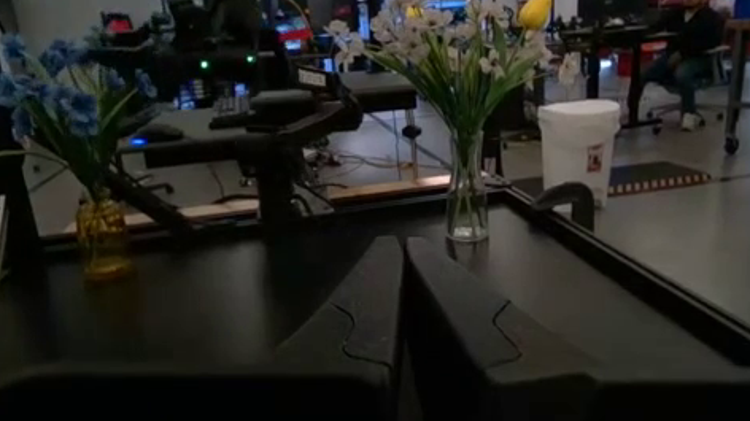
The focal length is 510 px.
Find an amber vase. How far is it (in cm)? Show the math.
Position in the image: (102, 232)
Opposite edges: (95, 195), (109, 279)
Size in pixels = sqrt((109 - 95)**2 + (279 - 195)**2) = 85 px
True size ~ 11.0 cm
Depth = focal length * true size / size in pixels = 510 * 11.0 / 85 = 66.0 cm
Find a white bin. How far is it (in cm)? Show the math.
Position in the image: (579, 124)
Opposite edges: (542, 146), (613, 153)
Size in pixels = sqrt((613 - 542)**2 + (153 - 146)**2) = 71 px
True size ~ 38.9 cm
Depth = focal length * true size / size in pixels = 510 * 38.9 / 71 = 279.4 cm
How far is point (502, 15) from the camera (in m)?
0.639
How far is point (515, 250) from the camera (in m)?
0.650
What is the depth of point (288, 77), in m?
0.758
